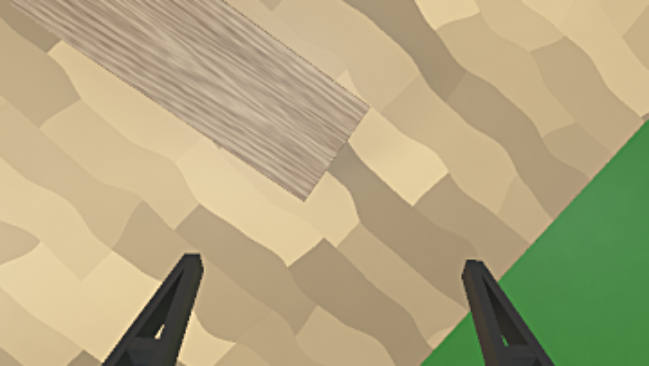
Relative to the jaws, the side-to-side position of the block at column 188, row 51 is 0.072 m left.
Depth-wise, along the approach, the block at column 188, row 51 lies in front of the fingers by 0.126 m.
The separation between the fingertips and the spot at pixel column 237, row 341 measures 0.195 m.
